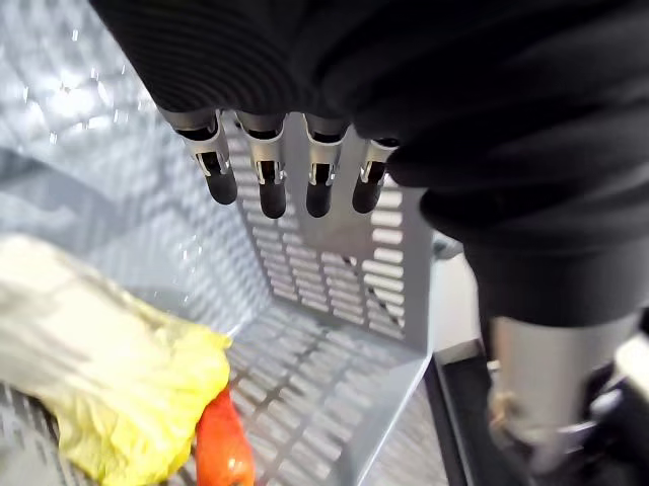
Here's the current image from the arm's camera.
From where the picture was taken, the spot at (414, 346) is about 11.6 inches away.
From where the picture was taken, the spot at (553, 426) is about 3.1 inches away.
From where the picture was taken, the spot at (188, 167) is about 11.2 inches away.
